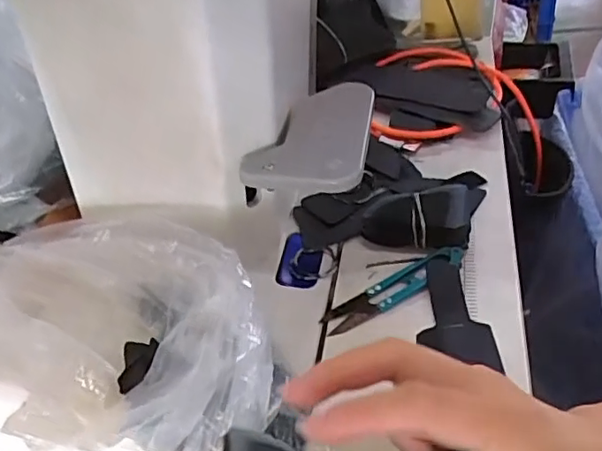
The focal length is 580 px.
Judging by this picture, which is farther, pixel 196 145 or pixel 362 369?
pixel 196 145

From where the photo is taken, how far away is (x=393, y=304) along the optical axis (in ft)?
1.21

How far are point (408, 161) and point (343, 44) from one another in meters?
0.17

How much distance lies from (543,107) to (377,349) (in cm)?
61.1

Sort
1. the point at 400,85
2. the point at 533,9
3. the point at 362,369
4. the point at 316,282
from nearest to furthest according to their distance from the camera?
the point at 362,369, the point at 316,282, the point at 400,85, the point at 533,9

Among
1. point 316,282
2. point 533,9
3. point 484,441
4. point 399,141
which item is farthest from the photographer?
point 533,9

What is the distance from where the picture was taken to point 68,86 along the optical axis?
32.6cm

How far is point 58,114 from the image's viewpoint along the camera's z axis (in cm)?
34.0

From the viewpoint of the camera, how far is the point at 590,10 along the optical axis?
2.18m

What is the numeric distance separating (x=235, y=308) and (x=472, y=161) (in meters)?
0.26

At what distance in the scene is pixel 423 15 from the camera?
2.082 feet

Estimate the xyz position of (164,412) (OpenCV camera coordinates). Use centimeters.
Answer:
(-6.1, 8.4, 26.3)

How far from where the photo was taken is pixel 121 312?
1.168 feet

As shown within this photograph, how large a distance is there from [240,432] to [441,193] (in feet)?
0.69

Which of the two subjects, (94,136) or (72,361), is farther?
(94,136)

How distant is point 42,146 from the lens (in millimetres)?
386

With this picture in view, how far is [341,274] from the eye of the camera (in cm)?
39.9

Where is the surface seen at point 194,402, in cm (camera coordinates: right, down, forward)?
(-4.8, 8.0, 26.5)

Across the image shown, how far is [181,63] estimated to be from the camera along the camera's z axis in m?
0.30

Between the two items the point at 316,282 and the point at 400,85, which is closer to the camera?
the point at 316,282

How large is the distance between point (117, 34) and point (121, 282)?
0.14 m

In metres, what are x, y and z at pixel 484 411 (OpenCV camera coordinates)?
(0.068, 0.069, 0.215)

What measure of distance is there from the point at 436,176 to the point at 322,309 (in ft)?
0.52
